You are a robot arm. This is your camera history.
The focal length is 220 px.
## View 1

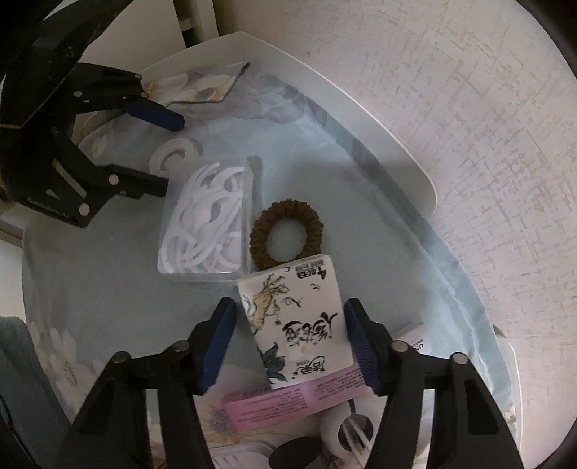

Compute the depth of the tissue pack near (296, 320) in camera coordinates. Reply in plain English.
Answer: The z-distance from the camera to the tissue pack near (296, 320) is 10.6 cm.
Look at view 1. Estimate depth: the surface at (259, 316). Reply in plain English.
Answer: The estimated depth of the surface at (259, 316) from the camera is 10.5 cm.
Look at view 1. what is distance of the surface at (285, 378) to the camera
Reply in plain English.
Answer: Seen from the camera, the surface at (285, 378) lies at a depth of 10.3 cm.
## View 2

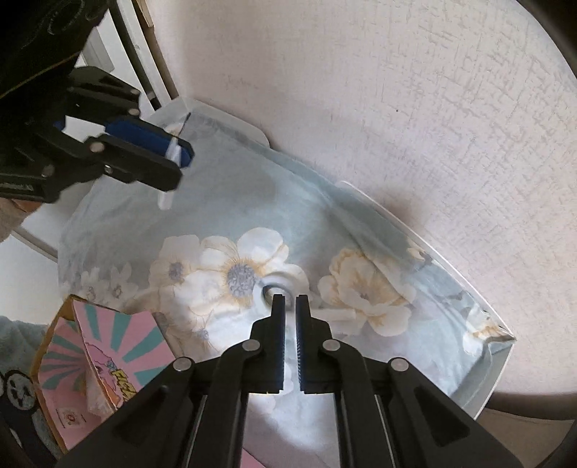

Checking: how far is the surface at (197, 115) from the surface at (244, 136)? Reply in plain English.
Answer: A string stretched from the surface at (197, 115) to the surface at (244, 136) would measure 14.4 cm.
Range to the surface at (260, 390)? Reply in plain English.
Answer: The distance from the camera to the surface at (260, 390) is 6.3 cm.
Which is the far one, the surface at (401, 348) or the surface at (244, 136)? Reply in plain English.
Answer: As for the surface at (401, 348) and the surface at (244, 136), the farther away is the surface at (244, 136).
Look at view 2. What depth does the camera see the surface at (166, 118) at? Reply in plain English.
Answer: The camera depth at the surface at (166, 118) is 33.4 cm.
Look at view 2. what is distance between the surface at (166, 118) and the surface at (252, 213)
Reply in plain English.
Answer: A string stretched from the surface at (166, 118) to the surface at (252, 213) would measure 30.2 cm.
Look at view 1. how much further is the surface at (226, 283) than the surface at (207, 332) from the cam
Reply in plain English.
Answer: Measured from the camera, the surface at (226, 283) sits behind the surface at (207, 332) by 6.8 cm.
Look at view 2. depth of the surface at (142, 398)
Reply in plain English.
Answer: In camera coordinates, the surface at (142, 398) has a depth of 4.5 cm.
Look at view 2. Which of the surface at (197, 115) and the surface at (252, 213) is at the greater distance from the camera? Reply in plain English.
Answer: Of the two, the surface at (197, 115) and the surface at (252, 213), the farther is the surface at (197, 115).
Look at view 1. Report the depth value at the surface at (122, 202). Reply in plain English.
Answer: The surface at (122, 202) sits 16.9 cm from the camera.
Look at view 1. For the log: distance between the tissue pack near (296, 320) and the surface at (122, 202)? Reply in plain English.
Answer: The estimated distance from the surface at (122, 202) to the tissue pack near (296, 320) is 19.4 cm.
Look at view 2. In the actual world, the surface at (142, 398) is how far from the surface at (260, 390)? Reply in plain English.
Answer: The surface at (142, 398) and the surface at (260, 390) are 4.0 cm apart.
